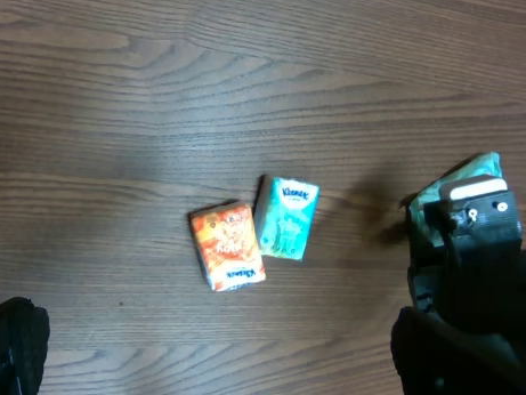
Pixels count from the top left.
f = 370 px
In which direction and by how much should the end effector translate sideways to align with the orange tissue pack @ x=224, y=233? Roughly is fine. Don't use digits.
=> right six millimetres
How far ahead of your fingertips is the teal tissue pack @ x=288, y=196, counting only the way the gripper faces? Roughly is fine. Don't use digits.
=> two hundred thirty millimetres
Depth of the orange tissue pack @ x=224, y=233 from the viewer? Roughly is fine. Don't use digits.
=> three hundred twenty-seven millimetres
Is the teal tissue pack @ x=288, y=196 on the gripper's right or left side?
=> right
